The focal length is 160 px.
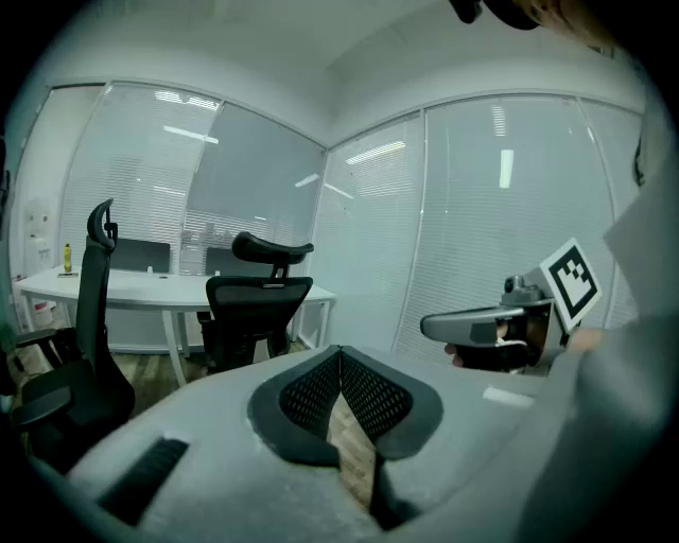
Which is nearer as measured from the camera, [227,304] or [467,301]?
[227,304]

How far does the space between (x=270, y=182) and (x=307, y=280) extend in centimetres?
119.9

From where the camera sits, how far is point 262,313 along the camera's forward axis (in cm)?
76.0

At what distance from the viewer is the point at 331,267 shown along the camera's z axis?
5.099 ft

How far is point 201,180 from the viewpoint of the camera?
3.291ft

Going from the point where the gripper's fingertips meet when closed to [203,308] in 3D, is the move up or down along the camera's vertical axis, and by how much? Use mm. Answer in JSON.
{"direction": "down", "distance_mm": 176}

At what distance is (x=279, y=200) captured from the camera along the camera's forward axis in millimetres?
1523

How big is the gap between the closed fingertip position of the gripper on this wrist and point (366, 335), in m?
1.226

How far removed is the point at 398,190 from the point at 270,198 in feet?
3.930

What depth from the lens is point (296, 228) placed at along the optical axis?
171.4 cm

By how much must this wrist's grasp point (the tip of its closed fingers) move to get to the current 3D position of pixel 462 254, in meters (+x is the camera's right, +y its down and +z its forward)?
(0.699, -0.142, 0.681)

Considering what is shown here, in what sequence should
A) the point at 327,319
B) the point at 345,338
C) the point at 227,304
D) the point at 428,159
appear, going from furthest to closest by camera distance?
1. the point at 327,319
2. the point at 345,338
3. the point at 428,159
4. the point at 227,304

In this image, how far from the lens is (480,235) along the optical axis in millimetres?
720

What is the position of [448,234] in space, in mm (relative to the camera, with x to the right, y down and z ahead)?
(659, -209, 851)

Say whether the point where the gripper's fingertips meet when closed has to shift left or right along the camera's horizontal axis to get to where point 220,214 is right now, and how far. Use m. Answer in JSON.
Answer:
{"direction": "left", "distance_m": 1.061}

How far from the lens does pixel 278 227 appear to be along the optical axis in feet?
5.171

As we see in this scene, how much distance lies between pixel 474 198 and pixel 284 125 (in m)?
1.891

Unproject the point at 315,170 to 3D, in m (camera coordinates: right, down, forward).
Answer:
(-0.283, -1.181, 1.716)

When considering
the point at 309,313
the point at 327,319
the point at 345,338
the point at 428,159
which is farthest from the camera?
the point at 309,313

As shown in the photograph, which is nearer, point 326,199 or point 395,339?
point 395,339

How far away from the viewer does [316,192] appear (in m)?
1.788

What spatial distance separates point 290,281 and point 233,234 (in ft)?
3.221

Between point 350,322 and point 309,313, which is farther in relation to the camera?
point 309,313

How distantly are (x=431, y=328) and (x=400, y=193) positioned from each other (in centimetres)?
118.9

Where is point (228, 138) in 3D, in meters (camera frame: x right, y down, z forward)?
(-1.012, -1.200, 1.039)

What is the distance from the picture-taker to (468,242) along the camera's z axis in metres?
0.767

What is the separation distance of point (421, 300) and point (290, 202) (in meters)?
1.546
